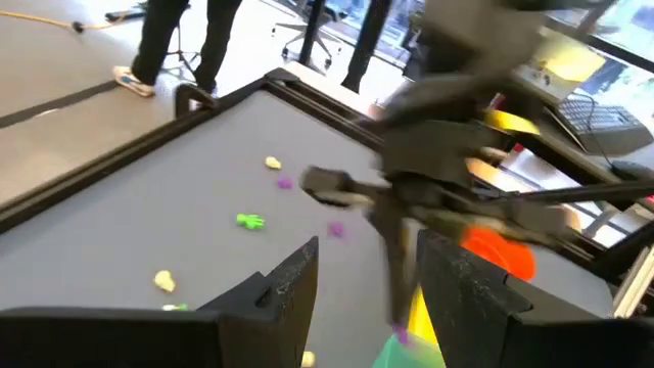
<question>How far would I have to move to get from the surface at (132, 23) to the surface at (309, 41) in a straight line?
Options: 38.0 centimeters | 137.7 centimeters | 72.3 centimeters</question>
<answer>137.7 centimeters</answer>
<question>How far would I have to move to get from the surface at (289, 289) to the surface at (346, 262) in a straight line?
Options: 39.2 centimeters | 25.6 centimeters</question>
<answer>39.2 centimeters</answer>
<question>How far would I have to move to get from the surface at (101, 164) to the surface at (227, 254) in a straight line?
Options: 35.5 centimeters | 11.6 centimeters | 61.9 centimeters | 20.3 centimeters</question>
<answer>20.3 centimeters</answer>
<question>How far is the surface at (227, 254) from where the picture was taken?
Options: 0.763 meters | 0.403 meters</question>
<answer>0.403 meters</answer>
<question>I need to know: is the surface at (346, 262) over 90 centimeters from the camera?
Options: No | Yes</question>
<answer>No</answer>
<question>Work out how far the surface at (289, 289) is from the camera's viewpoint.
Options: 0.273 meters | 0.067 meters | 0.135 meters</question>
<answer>0.067 meters</answer>
